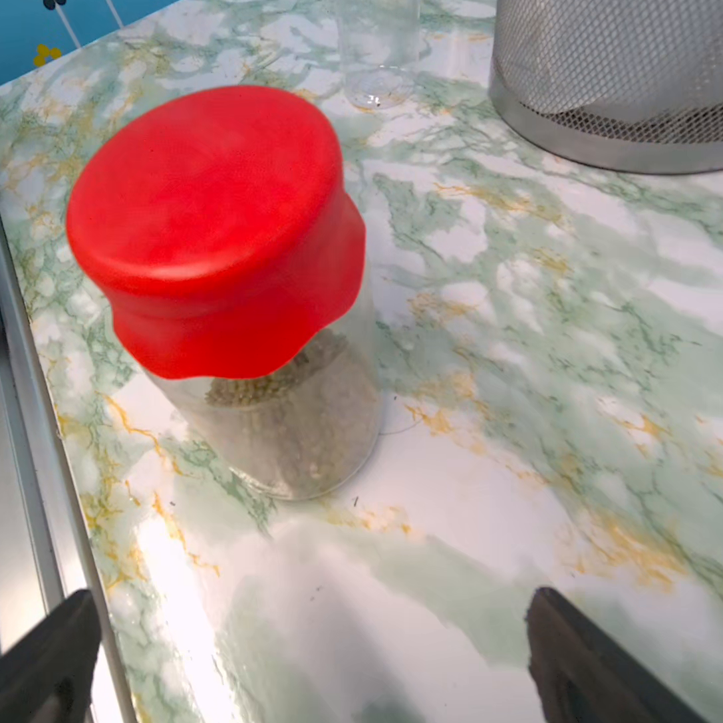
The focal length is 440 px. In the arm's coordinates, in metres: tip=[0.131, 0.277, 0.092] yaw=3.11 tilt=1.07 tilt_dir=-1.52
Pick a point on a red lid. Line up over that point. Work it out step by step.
Red lid: at (217, 228)
Spot straight below the gripper: (335, 645)
Offset right in the image ≈ -0.012 m
Offset up in the image ≈ 0.058 m
Image right, in the arm's axes = (cos(yaw), sin(yaw)) = (cos(3.11), sin(3.11)) = (-1.000, 0.032)
Image up, in the arm's axes = (-sin(yaw), cos(yaw)) = (-0.032, -1.000)
Move = offset right * image right + offset up * image up = -0.012 * (-1.000, 0.032) + 0.058 * (-0.032, -1.000) = (0.010, -0.058) m
New position = tip + move = (0.131, 0.277) + (0.010, -0.058) = (0.141, 0.219) m
Distance to move = sqrt(0.010^2 + (-0.058)^2) = 0.059 m
Lined up already (within 0.02 m)? 0.059 >= 0.02, so no
